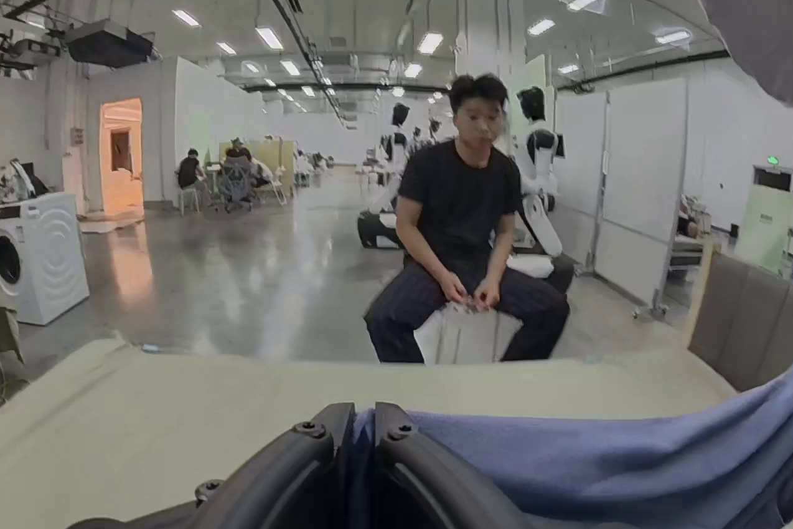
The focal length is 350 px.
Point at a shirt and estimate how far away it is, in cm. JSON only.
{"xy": [465, 202], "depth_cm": 126.0}
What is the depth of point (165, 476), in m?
0.477
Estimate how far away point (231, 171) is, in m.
5.663
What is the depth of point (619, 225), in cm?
259.1
